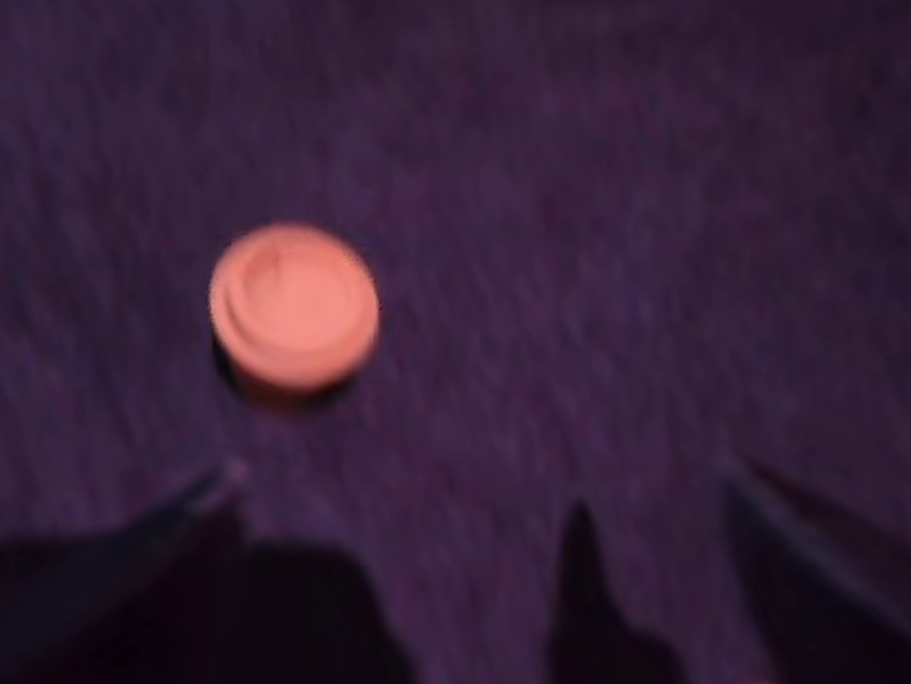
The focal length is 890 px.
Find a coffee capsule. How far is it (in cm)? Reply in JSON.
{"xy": [297, 307], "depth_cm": 16.0}
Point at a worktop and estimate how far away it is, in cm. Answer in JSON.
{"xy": [696, 105], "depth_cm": 26.5}
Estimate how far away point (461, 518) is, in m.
0.18
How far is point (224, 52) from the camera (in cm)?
22.2
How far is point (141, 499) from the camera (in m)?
0.17
